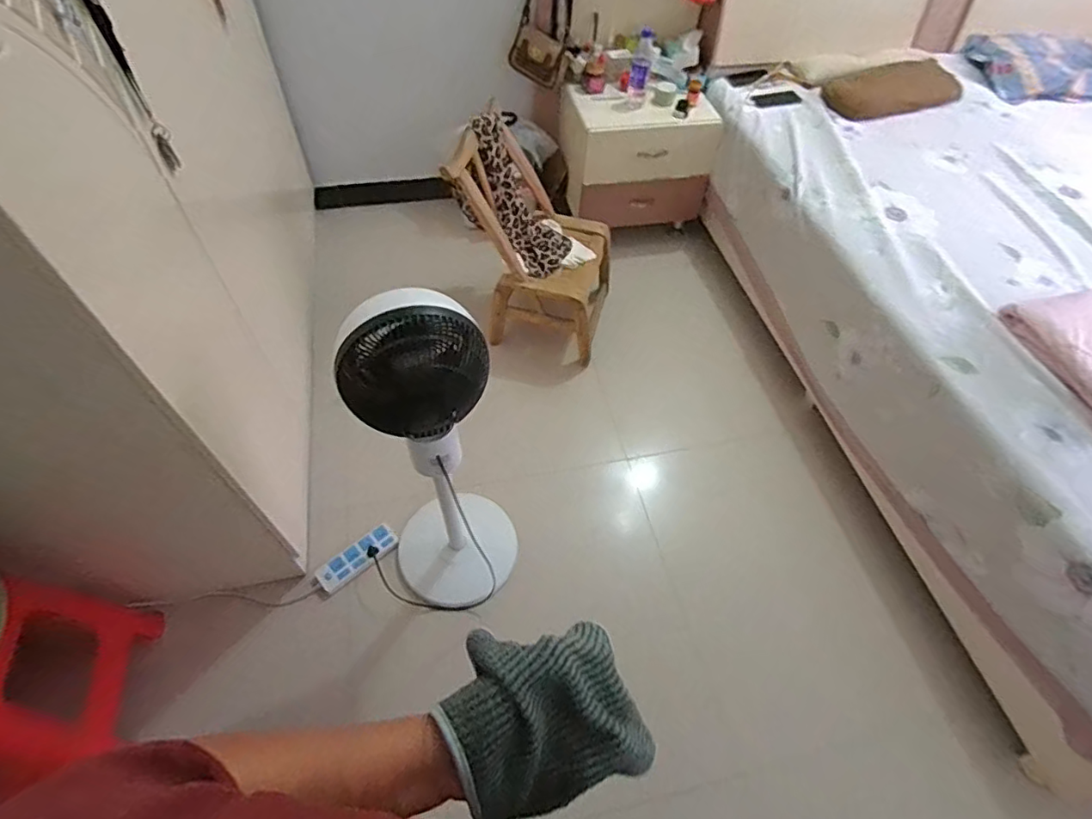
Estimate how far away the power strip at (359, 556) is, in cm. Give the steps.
Endpoints: (317, 587), (393, 531)
Actual span ≈ 23.4 cm
Span in pixels = √((393 − 317)² + (587 − 531)²) = 94 px
Focal length ≈ 560 px
Distance from the camera = focal length × actual span / span in pixels = 560 × 23.4 / 94 = 139.4 cm
